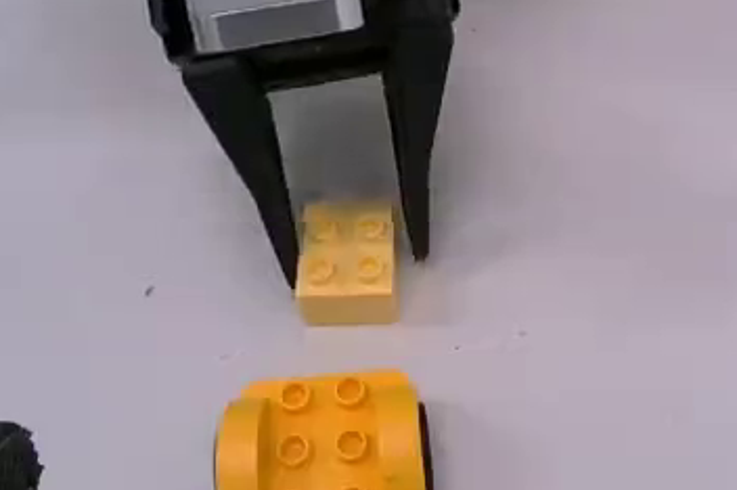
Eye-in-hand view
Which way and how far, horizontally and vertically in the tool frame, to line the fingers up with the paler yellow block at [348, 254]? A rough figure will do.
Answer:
left by 0.03 m, then down by 0.07 m
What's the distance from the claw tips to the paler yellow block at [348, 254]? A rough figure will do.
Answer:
0.18 m
